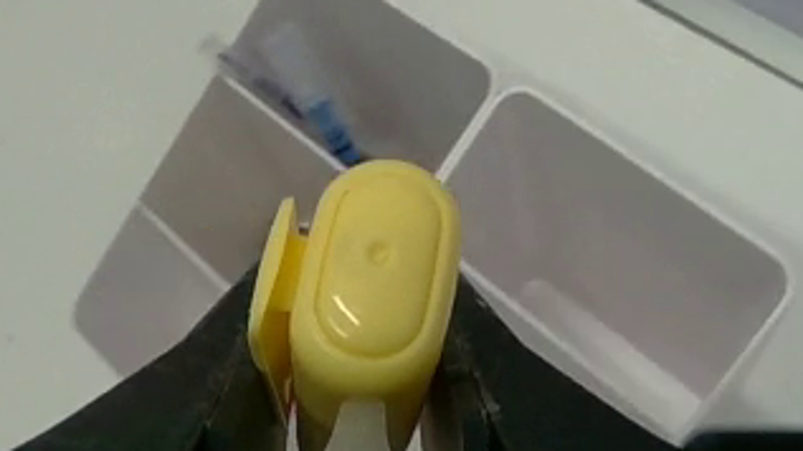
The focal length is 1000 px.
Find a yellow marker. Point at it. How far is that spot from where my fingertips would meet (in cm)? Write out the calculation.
Where the fingertips would meet: at (351, 285), depth ≈ 14.9 cm
Yellow marker: at (363, 302), depth ≈ 10.0 cm
Forward = object depth − fingertip depth = 10.0 − 14.9 = -4.9 cm
Right of the fingertips ≈ 0.1 cm
Down from the fingertips ≈ -0.5 cm
Total distance = √(forward² + right² + down²) = √((-4.9)² + 0.1² + (-0.5)²) = 4.9 cm
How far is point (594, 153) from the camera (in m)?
0.287
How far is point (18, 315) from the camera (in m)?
0.449
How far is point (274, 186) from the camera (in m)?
0.392
